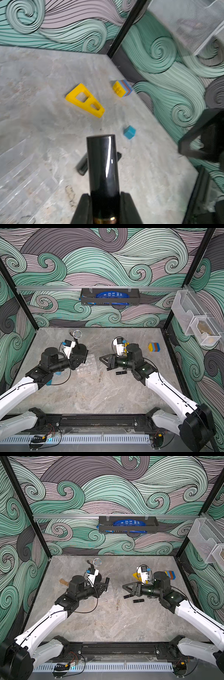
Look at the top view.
Of the organizer at [3, 177] and point [202, 82], the shallower in depth is the organizer at [3, 177].
Of point [189, 126] and the glossy black lipstick at [103, 166], the shallower in depth is the glossy black lipstick at [103, 166].
Of point [10, 63] and point [78, 46], the shallower in depth is point [10, 63].
